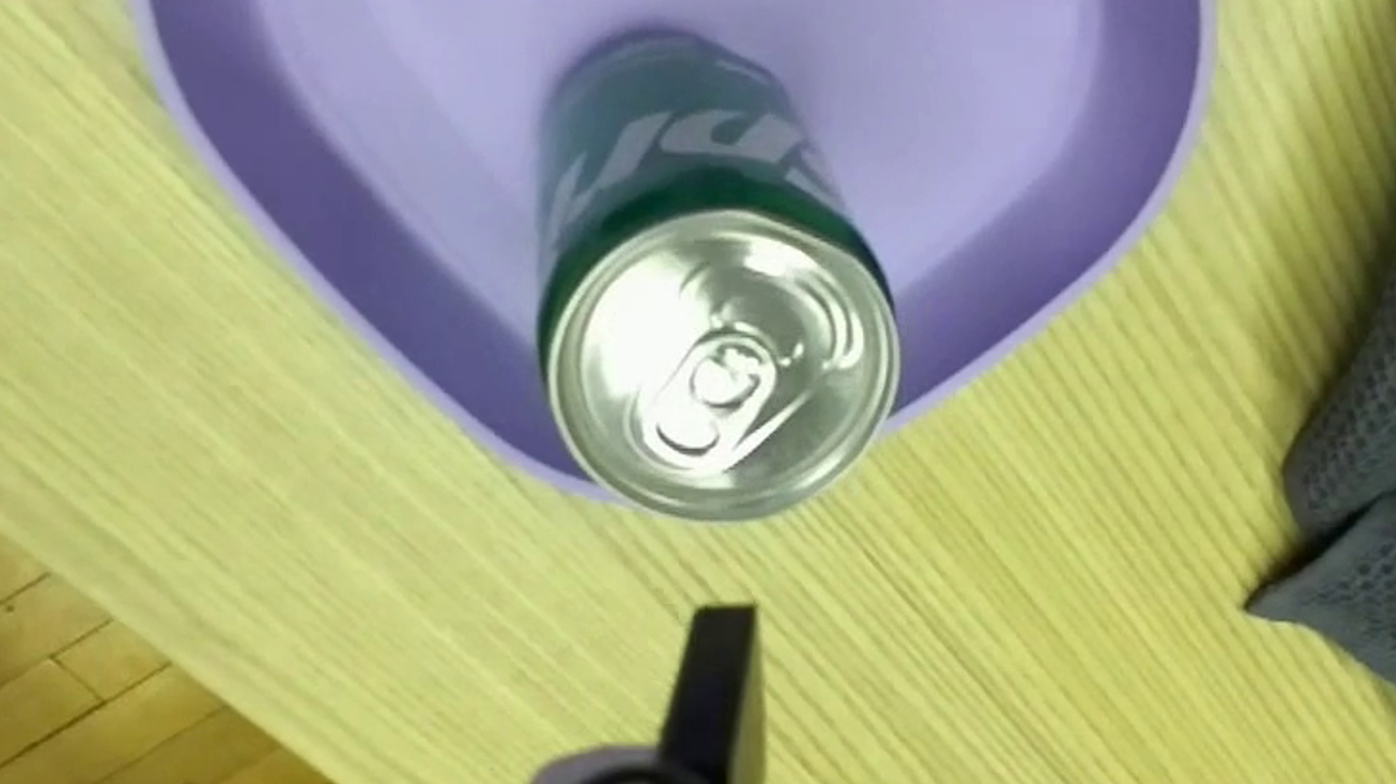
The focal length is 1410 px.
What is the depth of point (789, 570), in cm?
37.2
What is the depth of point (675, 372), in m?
0.216
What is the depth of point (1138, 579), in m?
0.395
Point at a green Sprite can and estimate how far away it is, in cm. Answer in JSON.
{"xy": [714, 313], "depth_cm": 21.2}
